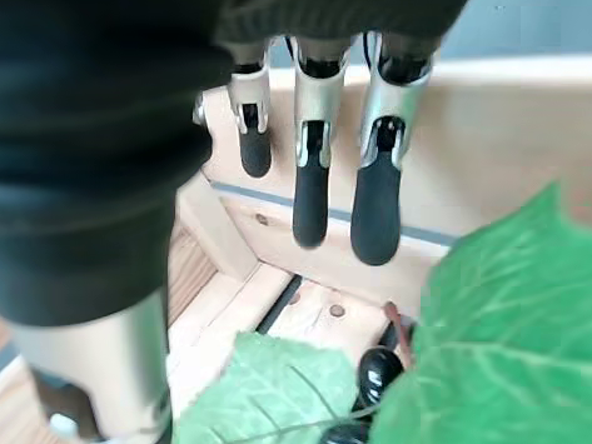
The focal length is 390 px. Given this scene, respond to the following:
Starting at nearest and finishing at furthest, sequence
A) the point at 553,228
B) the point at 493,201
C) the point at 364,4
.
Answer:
the point at 364,4 < the point at 553,228 < the point at 493,201

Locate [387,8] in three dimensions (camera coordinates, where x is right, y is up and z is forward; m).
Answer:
(0.016, 0.037, 0.073)

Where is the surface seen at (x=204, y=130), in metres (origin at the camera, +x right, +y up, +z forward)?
(-0.014, 0.014, 0.062)

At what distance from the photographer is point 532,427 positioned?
81 millimetres

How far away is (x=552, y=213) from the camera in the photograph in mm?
103

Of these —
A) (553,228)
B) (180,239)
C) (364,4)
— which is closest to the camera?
(364,4)

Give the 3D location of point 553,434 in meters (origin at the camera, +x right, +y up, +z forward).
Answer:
(0.049, -0.041, 0.078)

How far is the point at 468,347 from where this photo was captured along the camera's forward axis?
3.86 inches

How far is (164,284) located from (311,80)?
8.7 centimetres

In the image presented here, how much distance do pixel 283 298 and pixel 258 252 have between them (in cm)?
4.1

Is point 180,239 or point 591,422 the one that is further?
point 180,239

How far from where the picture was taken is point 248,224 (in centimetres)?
26.4

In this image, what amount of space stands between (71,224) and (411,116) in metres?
0.101

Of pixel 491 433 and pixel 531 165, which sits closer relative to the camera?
pixel 491 433

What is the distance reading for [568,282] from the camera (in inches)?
3.57

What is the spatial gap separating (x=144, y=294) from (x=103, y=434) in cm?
3.1

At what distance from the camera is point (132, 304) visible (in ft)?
0.206

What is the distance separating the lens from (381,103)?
121 millimetres

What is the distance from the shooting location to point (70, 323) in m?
0.059

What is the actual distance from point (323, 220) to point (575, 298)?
0.081 meters

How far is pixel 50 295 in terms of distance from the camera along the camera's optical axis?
0.055 meters

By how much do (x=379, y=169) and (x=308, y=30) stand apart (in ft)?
0.202

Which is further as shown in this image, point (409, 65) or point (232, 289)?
point (232, 289)
